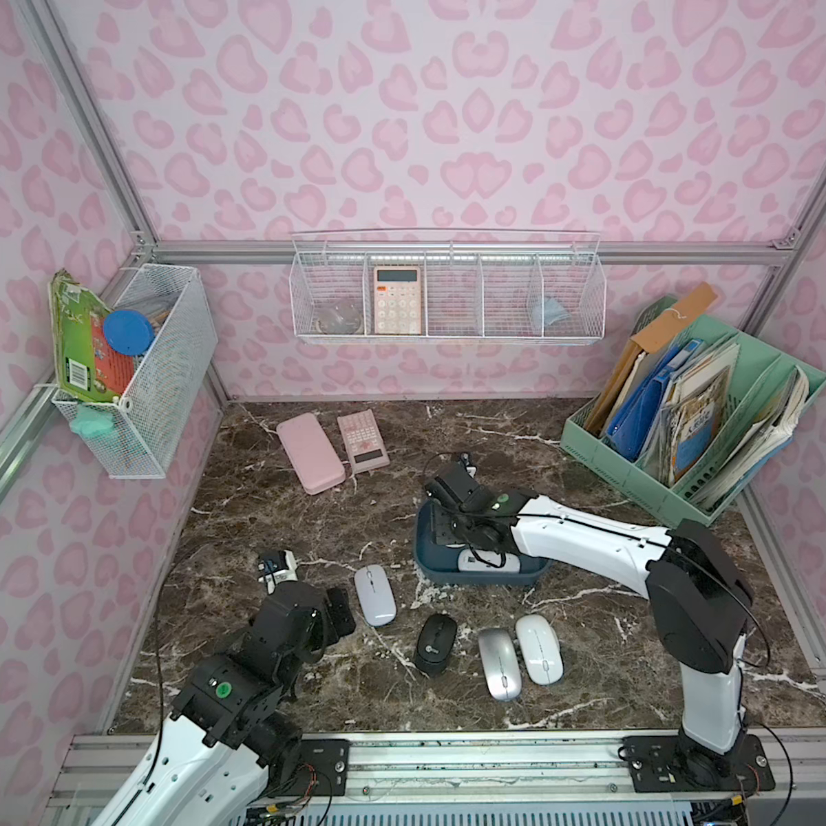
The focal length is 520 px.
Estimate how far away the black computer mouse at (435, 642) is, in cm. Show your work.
Actual size ≈ 9.9 cm
Opposite edges: (427, 673), (443, 612)
Apparent size = √((443 - 427)² + (673 - 612)²) = 63 px
Distance from the camera = focal length × actual size / apparent size = 520 × 9.9 / 63 = 81.7 cm
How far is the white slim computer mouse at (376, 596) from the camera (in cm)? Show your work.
Actual size ≈ 11.0 cm
Opposite edges: (369, 565), (384, 628)
Apparent size = √((384 - 369)² + (628 - 565)²) = 65 px
Distance from the camera = focal length × actual size / apparent size = 520 × 11.0 / 65 = 88.0 cm
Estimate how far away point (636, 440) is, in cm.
105.6
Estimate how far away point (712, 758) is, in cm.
64.0
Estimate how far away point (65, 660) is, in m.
0.768
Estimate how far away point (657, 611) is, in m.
0.502
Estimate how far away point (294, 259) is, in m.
0.925
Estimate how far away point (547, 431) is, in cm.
116.3
